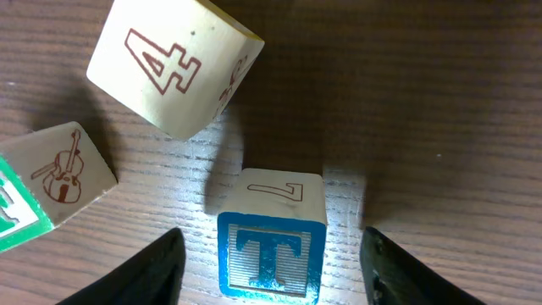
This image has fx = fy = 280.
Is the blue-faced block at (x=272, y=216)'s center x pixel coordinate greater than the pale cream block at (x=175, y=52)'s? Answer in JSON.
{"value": "yes"}
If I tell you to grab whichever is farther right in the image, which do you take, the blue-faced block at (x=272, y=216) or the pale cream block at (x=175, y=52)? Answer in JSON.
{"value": "the blue-faced block"}
